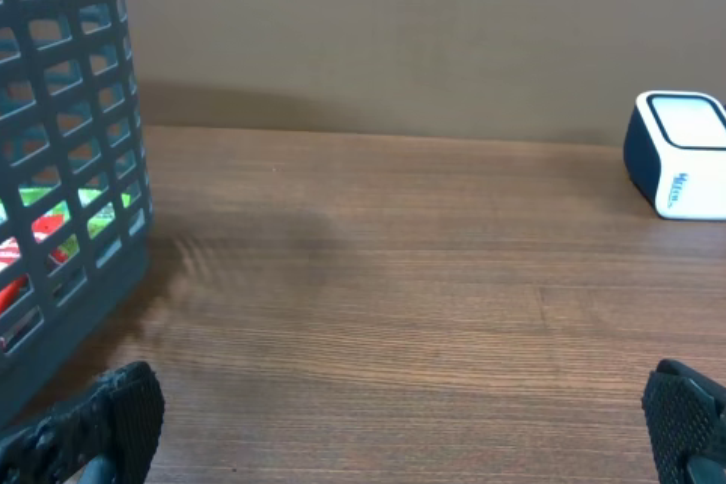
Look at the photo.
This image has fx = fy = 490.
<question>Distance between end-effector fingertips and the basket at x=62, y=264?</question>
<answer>about 26.4 cm</answer>
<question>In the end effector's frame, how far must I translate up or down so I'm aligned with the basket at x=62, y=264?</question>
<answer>7.4 cm down</answer>
